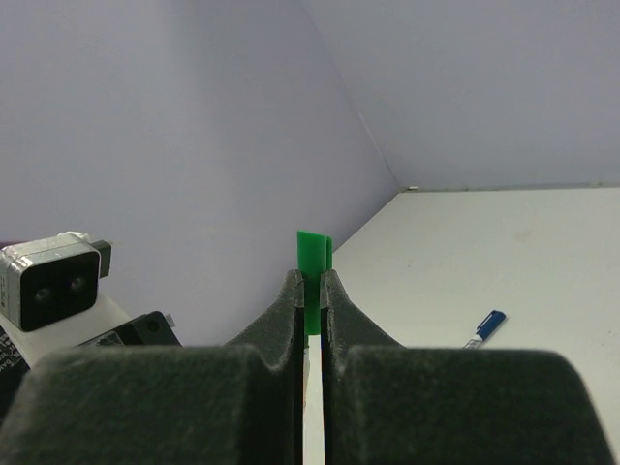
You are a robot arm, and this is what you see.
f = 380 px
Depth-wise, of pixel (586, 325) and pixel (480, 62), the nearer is pixel (586, 325).
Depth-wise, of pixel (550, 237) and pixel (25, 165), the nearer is pixel (550, 237).
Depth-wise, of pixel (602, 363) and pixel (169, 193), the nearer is pixel (602, 363).
